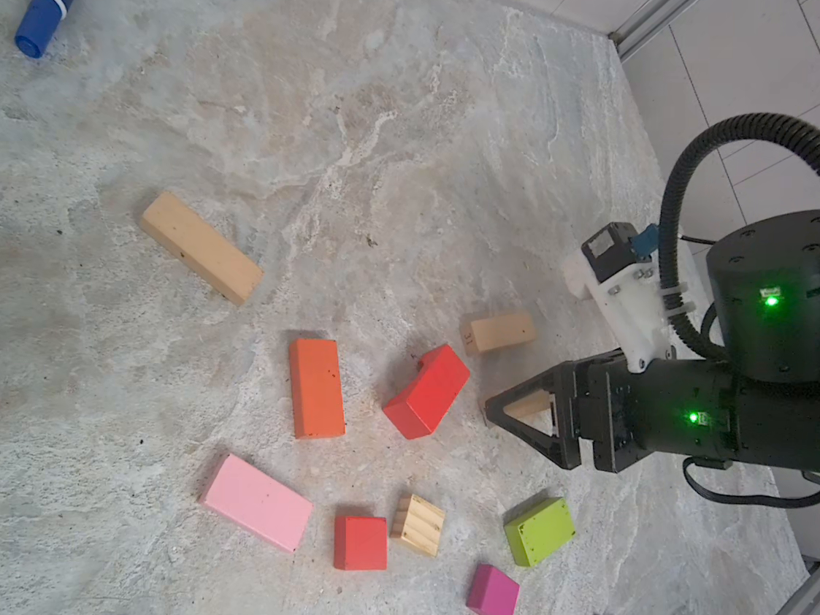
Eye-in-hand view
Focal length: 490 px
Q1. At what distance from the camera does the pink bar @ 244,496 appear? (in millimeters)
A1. 278 mm.

